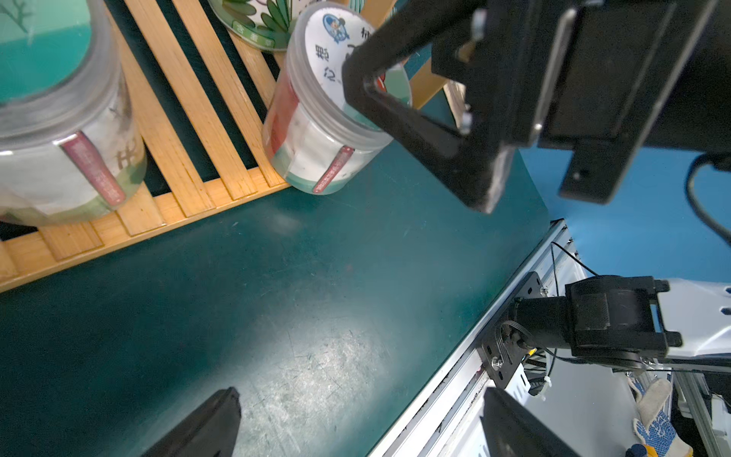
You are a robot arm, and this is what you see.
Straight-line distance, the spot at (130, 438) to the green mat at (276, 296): 0.110 m.
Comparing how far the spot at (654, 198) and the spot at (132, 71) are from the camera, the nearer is the spot at (132, 71).
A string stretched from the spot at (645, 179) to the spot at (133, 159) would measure 0.685 m.
